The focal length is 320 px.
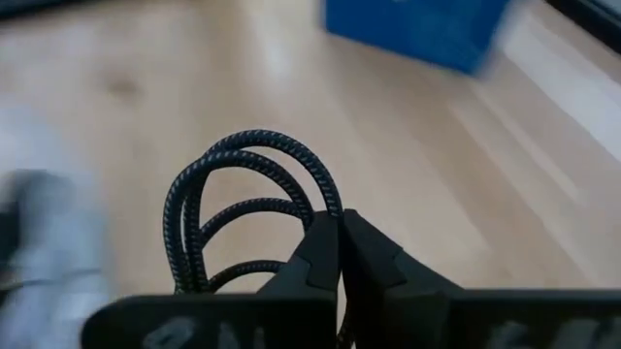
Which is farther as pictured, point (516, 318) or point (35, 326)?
point (35, 326)

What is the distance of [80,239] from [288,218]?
172 mm

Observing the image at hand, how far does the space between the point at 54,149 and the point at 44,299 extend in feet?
0.574

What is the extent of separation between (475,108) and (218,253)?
10.85 inches

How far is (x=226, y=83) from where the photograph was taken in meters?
0.350

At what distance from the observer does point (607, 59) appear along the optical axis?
0.329 m

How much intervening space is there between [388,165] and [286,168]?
92 millimetres

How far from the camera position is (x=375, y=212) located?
0.842 feet

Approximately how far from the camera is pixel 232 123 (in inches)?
12.52

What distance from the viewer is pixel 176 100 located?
1.120 ft

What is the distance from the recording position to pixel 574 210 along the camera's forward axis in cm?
24.6

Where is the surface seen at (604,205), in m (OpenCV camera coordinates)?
(0.236, 0.024, 0.246)

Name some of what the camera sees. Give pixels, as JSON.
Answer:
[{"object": "coil", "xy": [328, 202]}, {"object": "black braided USB-C cable", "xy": [254, 198]}]

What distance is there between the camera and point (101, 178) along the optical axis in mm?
293

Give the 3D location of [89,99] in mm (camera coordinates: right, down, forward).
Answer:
(-247, -86, 352)

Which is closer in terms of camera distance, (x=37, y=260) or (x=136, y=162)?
(x=37, y=260)

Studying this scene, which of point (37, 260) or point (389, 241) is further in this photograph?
point (37, 260)

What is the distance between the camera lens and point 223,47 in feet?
1.261
